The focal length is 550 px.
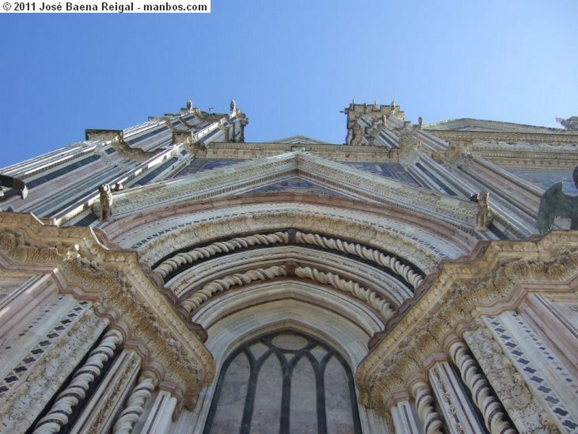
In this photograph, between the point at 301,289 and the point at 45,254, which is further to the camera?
the point at 301,289

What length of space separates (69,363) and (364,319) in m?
4.12

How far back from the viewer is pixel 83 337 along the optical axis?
516 cm

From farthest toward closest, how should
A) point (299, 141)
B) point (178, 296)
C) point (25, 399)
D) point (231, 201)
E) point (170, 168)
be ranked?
1. point (299, 141)
2. point (170, 168)
3. point (231, 201)
4. point (178, 296)
5. point (25, 399)

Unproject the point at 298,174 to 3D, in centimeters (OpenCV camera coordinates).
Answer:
(23, -99, 1267)

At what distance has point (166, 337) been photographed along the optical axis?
20.3 feet

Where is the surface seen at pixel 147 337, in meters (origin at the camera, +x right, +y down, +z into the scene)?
(-1.56, 1.33, 6.05)

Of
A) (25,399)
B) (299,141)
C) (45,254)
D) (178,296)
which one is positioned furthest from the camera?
(299,141)

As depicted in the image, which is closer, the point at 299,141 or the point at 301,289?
the point at 301,289

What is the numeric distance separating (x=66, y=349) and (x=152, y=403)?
1243mm

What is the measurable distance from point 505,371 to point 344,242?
4493 mm

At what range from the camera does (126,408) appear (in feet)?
17.2

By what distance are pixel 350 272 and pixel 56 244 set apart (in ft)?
14.2

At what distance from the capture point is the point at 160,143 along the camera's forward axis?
16.6 m

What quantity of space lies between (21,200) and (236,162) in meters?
7.30

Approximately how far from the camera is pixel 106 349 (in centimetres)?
531

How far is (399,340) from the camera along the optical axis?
20.0 feet

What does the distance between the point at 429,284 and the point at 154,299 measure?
3093 millimetres

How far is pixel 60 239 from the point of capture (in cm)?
575

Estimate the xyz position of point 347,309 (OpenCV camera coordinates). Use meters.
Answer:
(0.86, 1.35, 7.98)

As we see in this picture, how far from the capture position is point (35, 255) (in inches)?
220

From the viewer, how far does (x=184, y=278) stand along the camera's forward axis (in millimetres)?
7688
